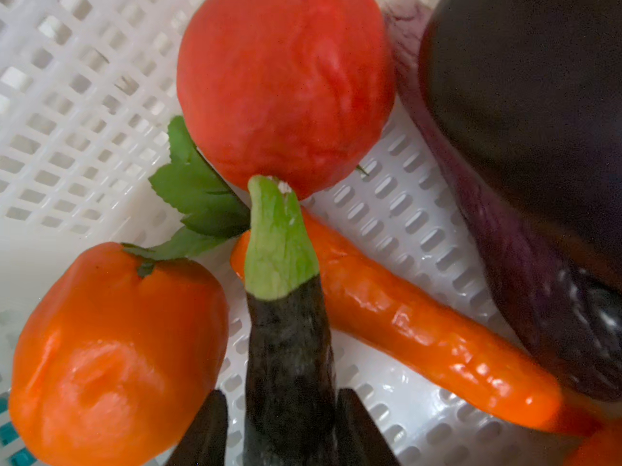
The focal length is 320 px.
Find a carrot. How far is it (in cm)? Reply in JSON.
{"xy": [378, 308], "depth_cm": 11.4}
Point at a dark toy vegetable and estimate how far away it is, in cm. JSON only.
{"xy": [288, 450], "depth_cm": 7.7}
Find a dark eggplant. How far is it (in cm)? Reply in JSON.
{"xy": [576, 74], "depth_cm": 5.6}
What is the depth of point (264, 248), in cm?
9.2
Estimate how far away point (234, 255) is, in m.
0.124
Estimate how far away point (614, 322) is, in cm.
8.6
